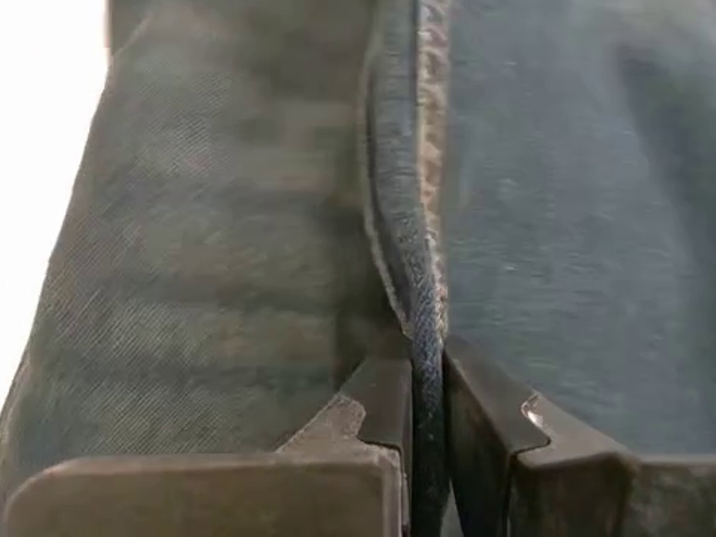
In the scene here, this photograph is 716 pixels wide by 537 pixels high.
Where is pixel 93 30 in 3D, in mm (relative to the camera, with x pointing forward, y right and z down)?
(183, -98, -88)

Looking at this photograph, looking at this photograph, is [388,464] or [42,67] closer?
[388,464]

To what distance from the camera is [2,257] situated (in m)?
0.15

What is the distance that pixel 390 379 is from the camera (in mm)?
80

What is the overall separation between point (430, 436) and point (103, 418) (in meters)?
0.07

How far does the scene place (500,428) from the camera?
63mm

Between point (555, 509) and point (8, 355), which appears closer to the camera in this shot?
point (555, 509)

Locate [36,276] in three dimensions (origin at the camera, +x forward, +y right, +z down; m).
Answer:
(0.150, -0.098, 0.003)

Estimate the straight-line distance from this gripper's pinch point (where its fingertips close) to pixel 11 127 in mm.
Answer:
155

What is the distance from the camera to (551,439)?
0.06 metres

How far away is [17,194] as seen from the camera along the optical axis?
0.513ft

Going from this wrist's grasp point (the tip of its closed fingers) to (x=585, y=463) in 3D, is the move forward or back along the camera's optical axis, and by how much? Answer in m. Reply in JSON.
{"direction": "back", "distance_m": 0.069}

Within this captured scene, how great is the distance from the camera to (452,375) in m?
0.08

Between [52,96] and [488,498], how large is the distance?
0.18 m

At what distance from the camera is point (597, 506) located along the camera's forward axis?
1.49 inches

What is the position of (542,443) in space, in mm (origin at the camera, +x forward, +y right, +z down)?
(58, 23, 22)

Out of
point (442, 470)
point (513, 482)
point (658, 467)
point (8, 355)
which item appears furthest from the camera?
point (8, 355)

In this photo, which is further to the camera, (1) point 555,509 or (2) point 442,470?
(2) point 442,470

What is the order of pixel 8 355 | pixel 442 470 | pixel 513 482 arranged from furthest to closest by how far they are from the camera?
pixel 8 355 → pixel 442 470 → pixel 513 482

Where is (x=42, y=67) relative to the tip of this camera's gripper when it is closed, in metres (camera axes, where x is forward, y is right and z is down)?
(0.064, -0.125, -0.090)

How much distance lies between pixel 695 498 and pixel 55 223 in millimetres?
175

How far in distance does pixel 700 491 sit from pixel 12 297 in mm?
170

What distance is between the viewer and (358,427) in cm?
6.4

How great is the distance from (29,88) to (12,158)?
28mm

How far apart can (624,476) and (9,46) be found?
0.711 feet

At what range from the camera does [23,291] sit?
0.485 feet
